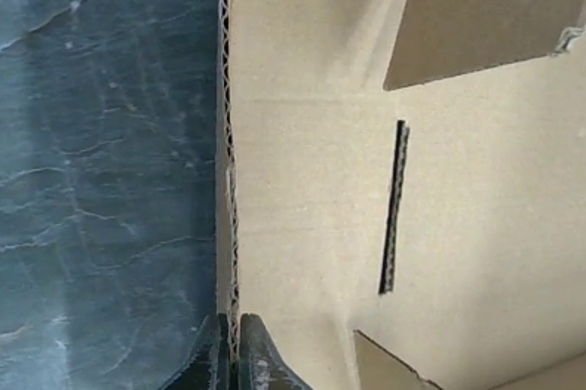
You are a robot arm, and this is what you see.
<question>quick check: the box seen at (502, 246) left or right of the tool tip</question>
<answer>Right.</answer>
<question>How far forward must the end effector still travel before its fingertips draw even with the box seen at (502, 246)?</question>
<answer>7.8 cm.</answer>
